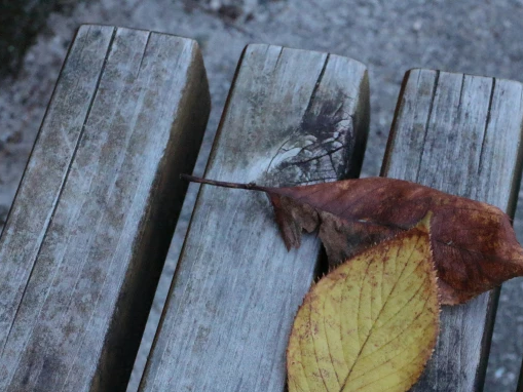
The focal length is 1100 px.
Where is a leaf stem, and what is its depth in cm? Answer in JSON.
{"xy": [223, 183], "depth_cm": 40.6}
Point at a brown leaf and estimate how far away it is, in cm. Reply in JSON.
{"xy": [396, 210], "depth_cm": 39.2}
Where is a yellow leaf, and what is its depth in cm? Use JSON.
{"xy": [362, 338], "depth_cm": 38.3}
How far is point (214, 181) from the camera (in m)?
0.410
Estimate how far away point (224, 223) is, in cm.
41.3
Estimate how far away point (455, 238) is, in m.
0.386
